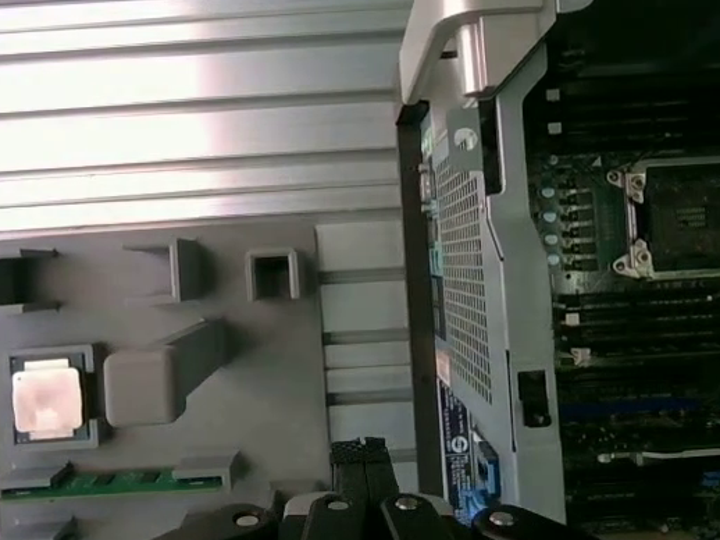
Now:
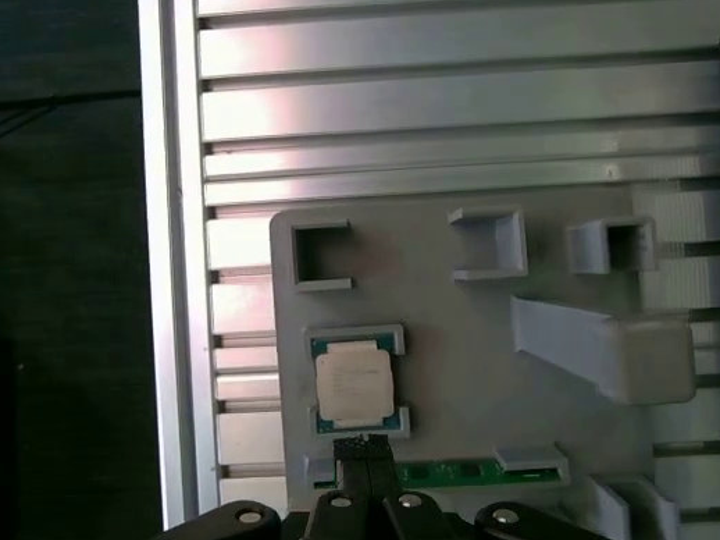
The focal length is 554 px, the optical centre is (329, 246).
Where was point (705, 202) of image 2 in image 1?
[384, 231]
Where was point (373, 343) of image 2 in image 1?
[65, 362]
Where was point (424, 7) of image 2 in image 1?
[133, 51]
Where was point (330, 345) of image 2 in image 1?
[27, 364]
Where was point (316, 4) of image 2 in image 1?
[34, 48]
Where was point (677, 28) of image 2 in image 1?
[361, 71]
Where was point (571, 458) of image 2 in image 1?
[255, 467]
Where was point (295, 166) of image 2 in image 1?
[12, 198]
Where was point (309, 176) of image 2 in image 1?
[25, 207]
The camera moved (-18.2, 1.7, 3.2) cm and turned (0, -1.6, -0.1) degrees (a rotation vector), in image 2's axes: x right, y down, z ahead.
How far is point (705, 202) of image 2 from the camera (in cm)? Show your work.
Same point in image 1: (384, 231)
Lens distortion: small
Without the rotation = (384, 231) rotated by (0, 1.6, 0.1) degrees = (400, 231)
Parallax in x = 400 - 705 = -305 px
Pixels from centre = 400 - 329 = 71 px
Depth = (focal length * move right - pixels from centre * move ahead) / parallax = (554 * (-18.2) - 71 * 3.2) / (-305) = (-10082.8 - 227.2) / (-305) = -10310 / (-305) = 33.8 cm
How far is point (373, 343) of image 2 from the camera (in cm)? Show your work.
Same point in image 1: (65, 362)
Lens distortion: small
Without the rotation = (65, 362) rotated by (0, 1.6, 0.1) degrees = (84, 360)
Parallax in x = 84 - 373 = -289 px
Pixels from centre = 84 - 329 = -245 px
Depth = (focal length * move right - pixels from centre * move ahead) / parallax = (554 * (-18.2) - (-245) * 3.2) / (-289) = (-10082.8 - (-784)) / (-289) = -9298.8 / (-289) = 32.2 cm
